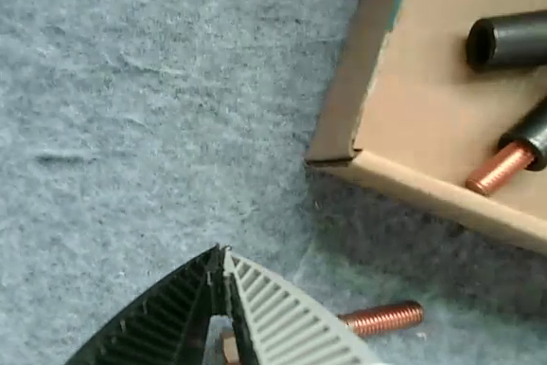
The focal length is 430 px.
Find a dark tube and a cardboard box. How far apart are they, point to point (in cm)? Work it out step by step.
Dark tube: at (510, 40), depth ≈ 14.0 cm
Cardboard box: at (410, 120), depth ≈ 15.5 cm
Offset in the image plane ≈ 3.6 cm
Depth offset = 15.5 - 14.0 = 1.5 cm
Total distance = √(offset in the image plane² + depth offset²) = √(3.6² + 1.5²) = 3.9 cm
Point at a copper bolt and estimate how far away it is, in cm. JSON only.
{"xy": [515, 157], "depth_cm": 14.8}
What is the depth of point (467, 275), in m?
0.163
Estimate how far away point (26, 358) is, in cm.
15.2
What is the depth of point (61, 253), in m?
0.151
